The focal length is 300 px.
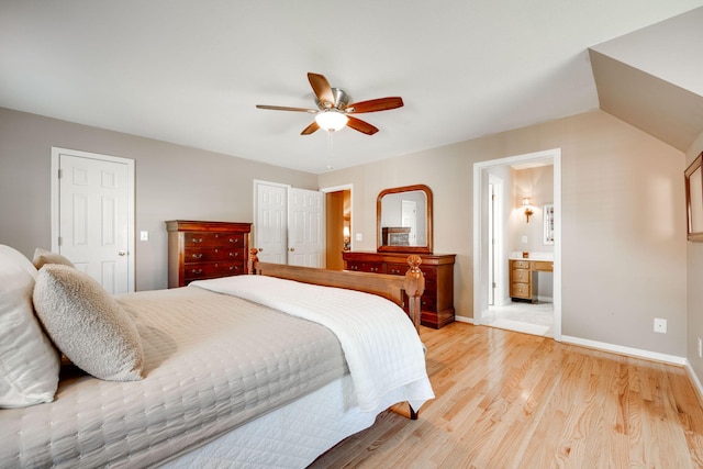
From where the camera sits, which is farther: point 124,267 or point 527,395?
point 124,267

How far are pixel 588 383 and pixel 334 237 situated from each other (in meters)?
4.92

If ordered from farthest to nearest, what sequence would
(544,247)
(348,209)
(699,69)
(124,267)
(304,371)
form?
(348,209) > (544,247) > (124,267) > (699,69) > (304,371)

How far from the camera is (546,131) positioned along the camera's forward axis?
3.32 meters

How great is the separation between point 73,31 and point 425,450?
128 inches

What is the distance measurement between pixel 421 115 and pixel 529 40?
1.27 m

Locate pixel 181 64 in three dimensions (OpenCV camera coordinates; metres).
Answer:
(-1.27, -1.27, 2.24)

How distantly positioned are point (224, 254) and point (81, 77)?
2.21m

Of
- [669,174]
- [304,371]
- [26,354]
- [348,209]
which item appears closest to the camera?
[26,354]

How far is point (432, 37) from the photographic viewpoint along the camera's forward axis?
195 cm

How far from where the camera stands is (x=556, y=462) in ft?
4.91

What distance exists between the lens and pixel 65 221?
10.7 feet

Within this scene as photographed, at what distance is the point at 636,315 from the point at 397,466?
277cm

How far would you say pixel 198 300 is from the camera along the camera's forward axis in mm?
2037

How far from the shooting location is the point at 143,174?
3.79 meters

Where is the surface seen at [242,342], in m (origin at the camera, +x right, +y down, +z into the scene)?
(-0.44, 0.44, 1.22)

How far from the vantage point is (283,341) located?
49.4 inches

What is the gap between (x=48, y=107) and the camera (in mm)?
2953

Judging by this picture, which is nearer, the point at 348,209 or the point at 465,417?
the point at 465,417

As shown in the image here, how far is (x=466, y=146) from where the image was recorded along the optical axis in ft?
12.9

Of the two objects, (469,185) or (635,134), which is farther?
(469,185)

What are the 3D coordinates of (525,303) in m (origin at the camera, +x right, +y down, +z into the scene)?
(2.93, 1.17, 5.07)

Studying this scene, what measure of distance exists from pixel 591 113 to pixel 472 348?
2651mm
